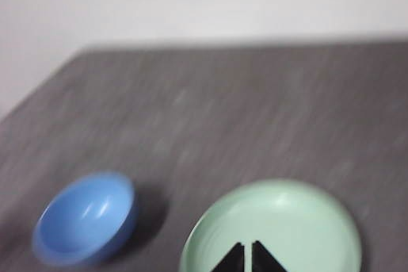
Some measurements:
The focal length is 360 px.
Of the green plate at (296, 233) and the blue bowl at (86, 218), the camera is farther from the blue bowl.
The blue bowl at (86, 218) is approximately 0.132 metres in width.
